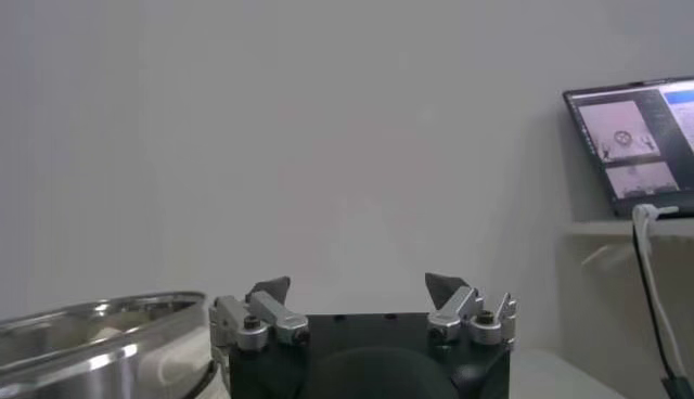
Input: Need the farther of the surface at column 525, row 168 and the surface at column 296, row 330 from the camera.
A: the surface at column 296, row 330
B: the surface at column 525, row 168
Output: B
Input: In three-dimensional space, how far apart are the surface at column 261, row 211 and the surface at column 453, row 209?
A: 355 mm
B: 748 mm
C: 1576 mm
Output: A
Input: Say the depth of the surface at column 541, row 99.
A: 675 mm
B: 1223 mm
Output: A
